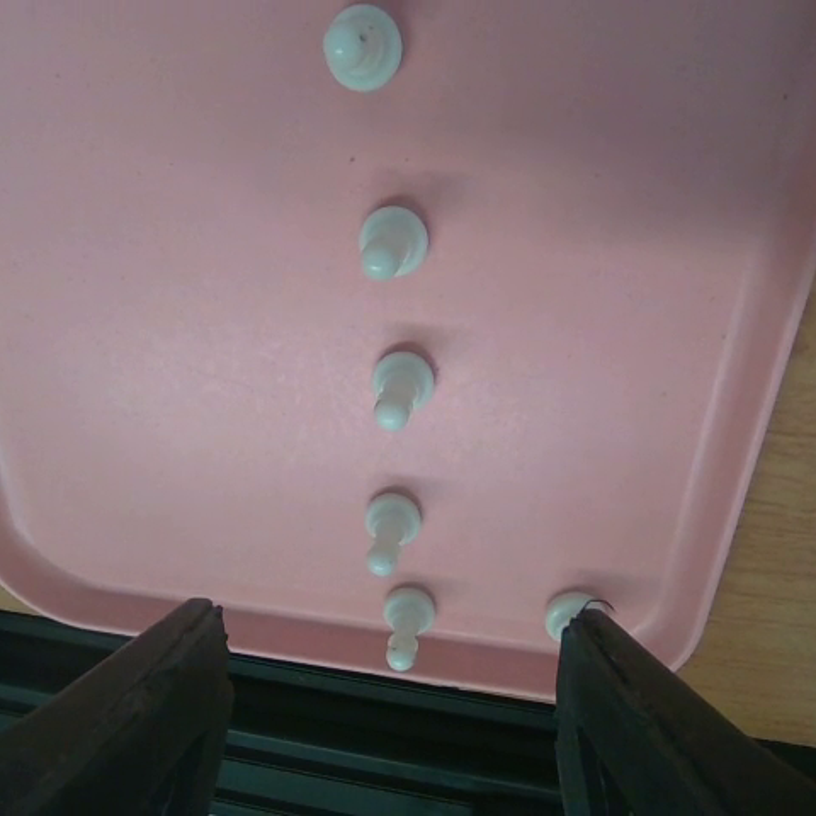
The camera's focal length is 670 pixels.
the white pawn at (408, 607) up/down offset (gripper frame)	Down by 3 inches
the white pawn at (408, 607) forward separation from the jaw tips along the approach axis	3 inches
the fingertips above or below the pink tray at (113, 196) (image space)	Below
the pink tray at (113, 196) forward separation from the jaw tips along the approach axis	4 inches
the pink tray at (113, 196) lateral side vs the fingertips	Left
